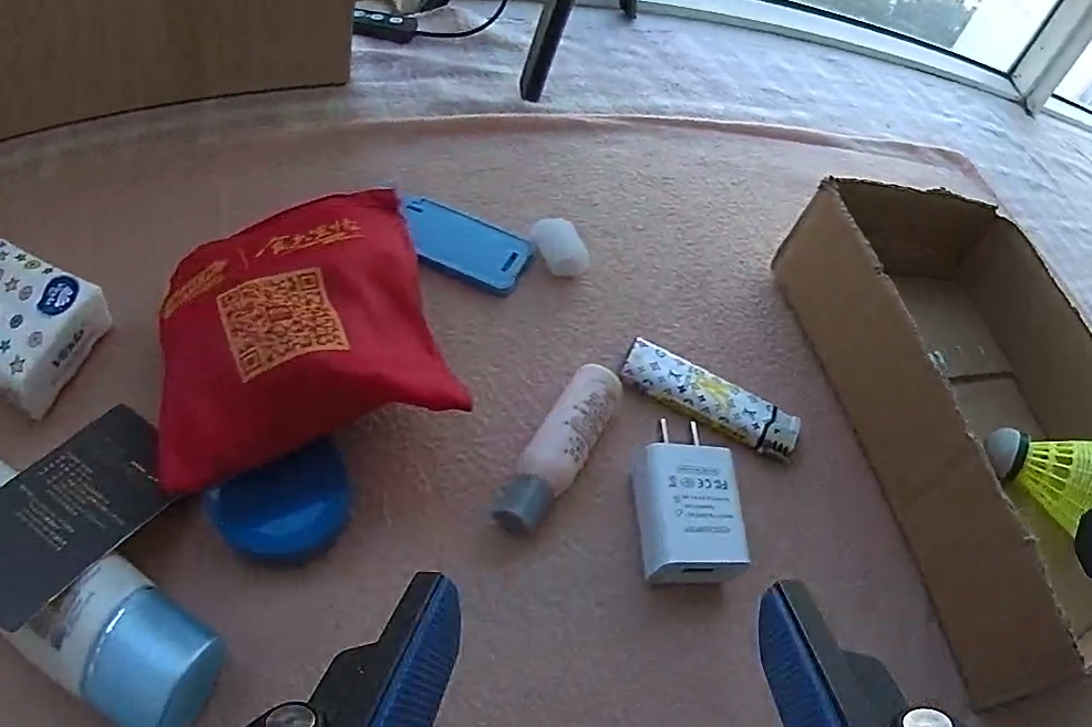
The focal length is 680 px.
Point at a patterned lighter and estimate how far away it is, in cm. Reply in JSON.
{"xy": [712, 403], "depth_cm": 28.2}
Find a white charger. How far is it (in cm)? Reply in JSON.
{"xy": [690, 513], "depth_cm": 23.4}
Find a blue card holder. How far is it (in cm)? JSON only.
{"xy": [469, 242], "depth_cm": 29.8}
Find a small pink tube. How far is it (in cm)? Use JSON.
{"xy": [568, 430], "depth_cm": 24.1}
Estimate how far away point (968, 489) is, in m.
0.244
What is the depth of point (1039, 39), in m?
0.756
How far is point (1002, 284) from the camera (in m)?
0.381
